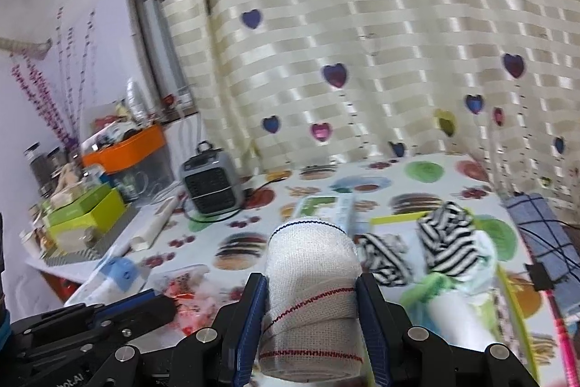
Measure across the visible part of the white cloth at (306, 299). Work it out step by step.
Real size ≈ 3.6 cm
Opposite edges: (267, 300), (355, 299)
Size in the image = √((355 − 267)² + (300 − 299)²) = 88 px
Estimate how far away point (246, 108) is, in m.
0.668
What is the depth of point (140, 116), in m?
0.741
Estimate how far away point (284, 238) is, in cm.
13.0
